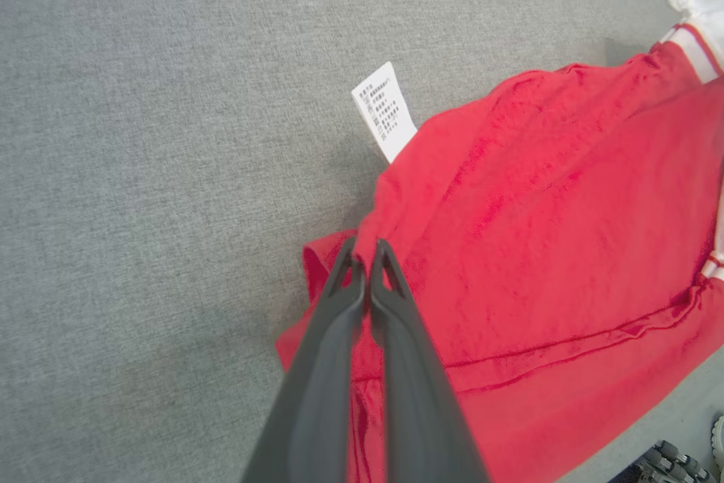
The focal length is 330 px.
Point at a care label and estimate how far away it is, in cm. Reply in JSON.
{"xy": [386, 111], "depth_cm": 13.6}
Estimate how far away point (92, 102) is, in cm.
14.4
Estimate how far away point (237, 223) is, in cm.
15.1
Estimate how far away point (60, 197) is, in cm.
13.5
